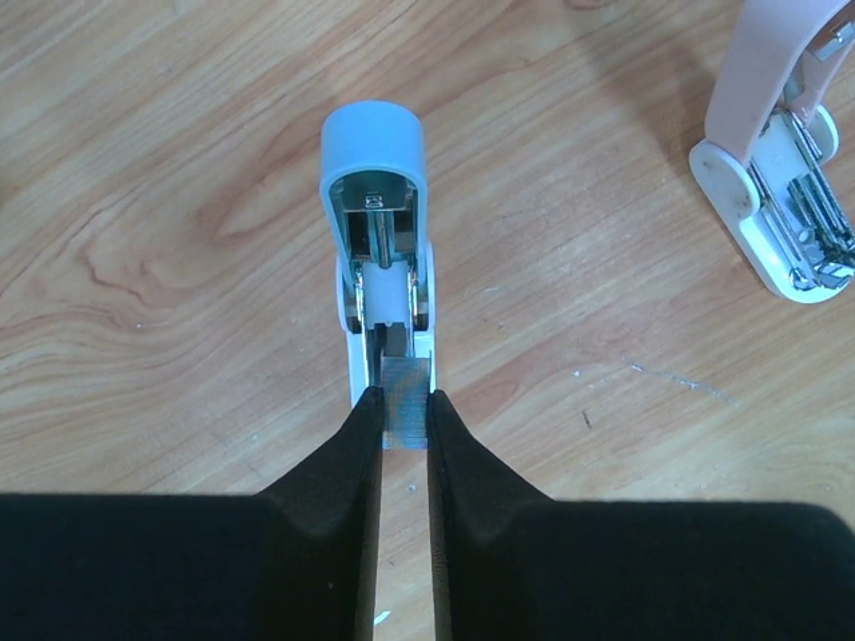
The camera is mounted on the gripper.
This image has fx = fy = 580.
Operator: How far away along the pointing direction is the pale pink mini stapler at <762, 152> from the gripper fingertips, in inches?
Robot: The fingertips would come level with the pale pink mini stapler at <762, 152> after a forward move of 2.3 inches.
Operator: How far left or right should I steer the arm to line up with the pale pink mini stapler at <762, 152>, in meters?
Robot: Compared with the fingertips, the pale pink mini stapler at <762, 152> sits off to the side by 0.097 meters right.
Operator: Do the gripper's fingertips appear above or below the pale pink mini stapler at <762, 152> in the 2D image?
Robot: The gripper's fingertips appear below the pale pink mini stapler at <762, 152> in the 2D image.
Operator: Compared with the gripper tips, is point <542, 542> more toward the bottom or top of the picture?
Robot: Point <542, 542> is closer to the bottom edge than the gripper tips.
